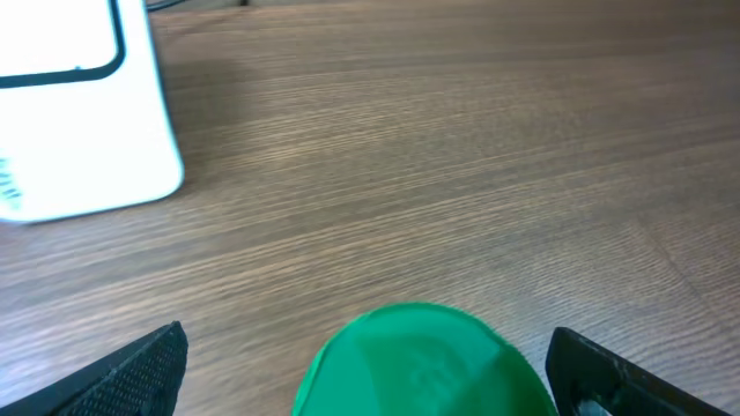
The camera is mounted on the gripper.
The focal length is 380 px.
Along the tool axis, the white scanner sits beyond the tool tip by 90 mm.
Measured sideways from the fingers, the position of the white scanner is 126 mm left.
